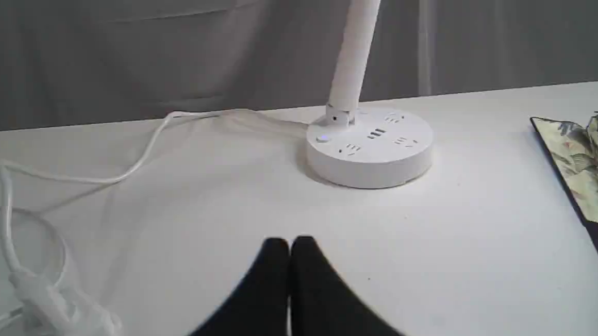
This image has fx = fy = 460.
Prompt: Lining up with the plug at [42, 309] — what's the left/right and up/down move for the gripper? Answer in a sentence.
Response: Correction is 161 mm to the left and 132 mm down.

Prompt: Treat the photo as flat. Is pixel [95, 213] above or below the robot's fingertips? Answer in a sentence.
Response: In the photo, pixel [95, 213] is above the robot's fingertips.

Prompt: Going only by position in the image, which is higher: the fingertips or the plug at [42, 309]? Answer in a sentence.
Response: The fingertips are higher in the image.

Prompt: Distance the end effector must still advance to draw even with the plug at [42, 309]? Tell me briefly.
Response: About 156 mm along the axis.

